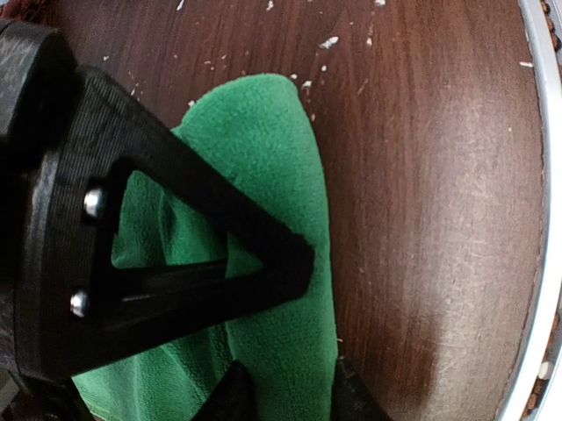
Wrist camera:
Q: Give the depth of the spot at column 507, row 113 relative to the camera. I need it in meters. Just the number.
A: 0.087
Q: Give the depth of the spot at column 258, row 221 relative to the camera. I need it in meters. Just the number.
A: 0.075
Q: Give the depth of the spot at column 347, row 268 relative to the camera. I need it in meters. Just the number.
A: 0.106
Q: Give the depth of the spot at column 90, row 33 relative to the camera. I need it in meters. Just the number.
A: 0.171
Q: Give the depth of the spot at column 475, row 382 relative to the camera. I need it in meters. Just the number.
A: 0.088
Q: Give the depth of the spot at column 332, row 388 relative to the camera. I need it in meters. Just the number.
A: 0.089
